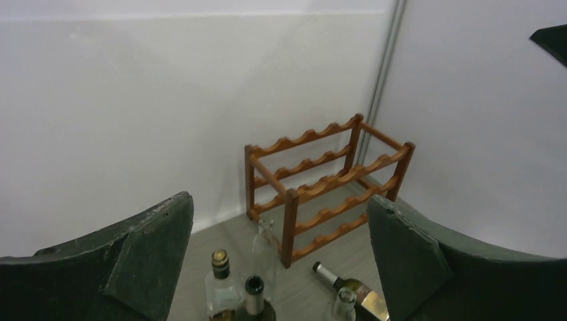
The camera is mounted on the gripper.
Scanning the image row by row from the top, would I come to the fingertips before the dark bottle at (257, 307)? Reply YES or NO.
YES
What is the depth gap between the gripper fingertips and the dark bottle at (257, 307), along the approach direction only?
3.2 cm
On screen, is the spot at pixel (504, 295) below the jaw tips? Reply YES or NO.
YES
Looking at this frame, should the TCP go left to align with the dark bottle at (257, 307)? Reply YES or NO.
YES
